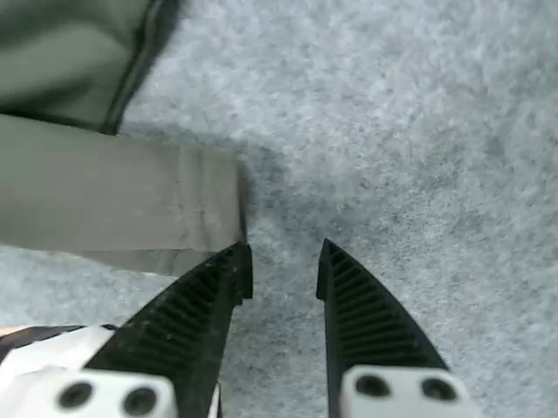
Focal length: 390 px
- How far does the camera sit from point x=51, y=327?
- 18.3 cm
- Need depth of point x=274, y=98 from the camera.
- 12.9 cm
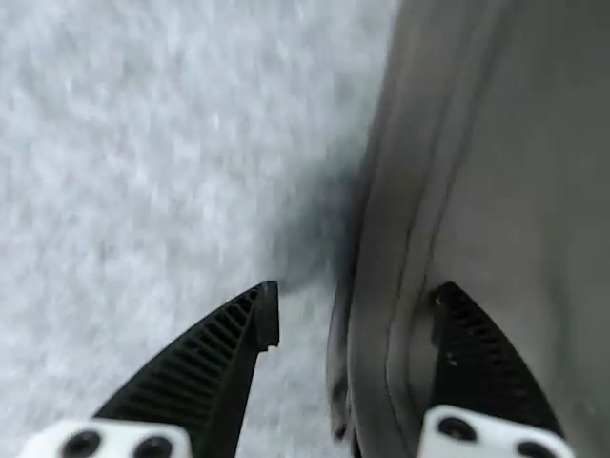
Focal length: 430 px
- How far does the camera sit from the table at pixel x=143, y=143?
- 11.0 cm
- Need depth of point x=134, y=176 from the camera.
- 11.5 cm
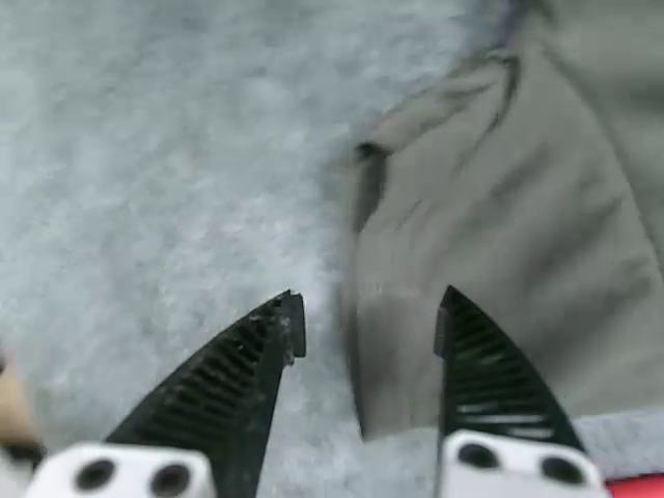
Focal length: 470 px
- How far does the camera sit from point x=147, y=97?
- 13.2 cm
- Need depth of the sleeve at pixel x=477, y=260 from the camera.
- 15.7 cm
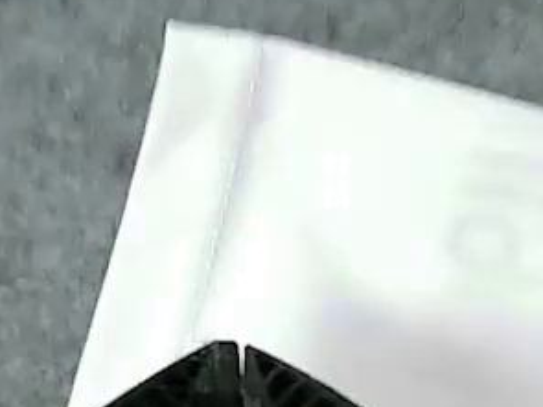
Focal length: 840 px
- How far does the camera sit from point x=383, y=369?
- 15.9 cm
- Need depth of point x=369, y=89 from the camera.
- 16.9 cm
